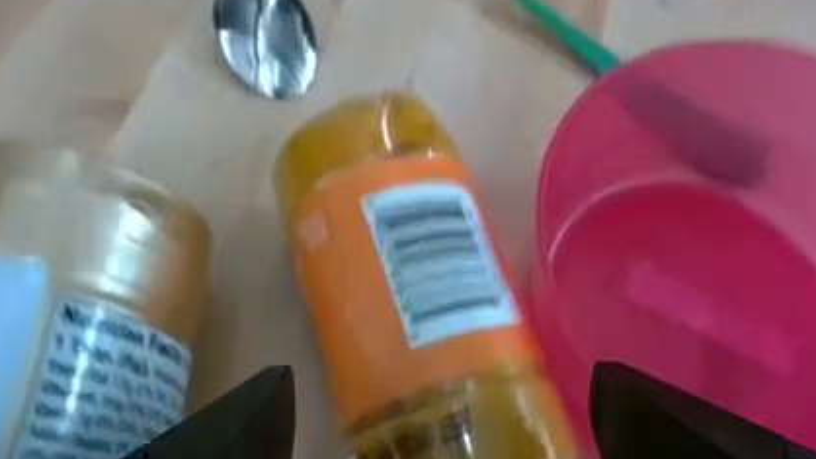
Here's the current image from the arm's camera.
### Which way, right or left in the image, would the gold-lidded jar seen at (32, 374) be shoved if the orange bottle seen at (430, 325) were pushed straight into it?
left

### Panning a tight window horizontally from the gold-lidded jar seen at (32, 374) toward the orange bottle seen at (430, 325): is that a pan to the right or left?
right

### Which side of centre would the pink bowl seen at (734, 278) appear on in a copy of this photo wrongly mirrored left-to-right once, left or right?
left

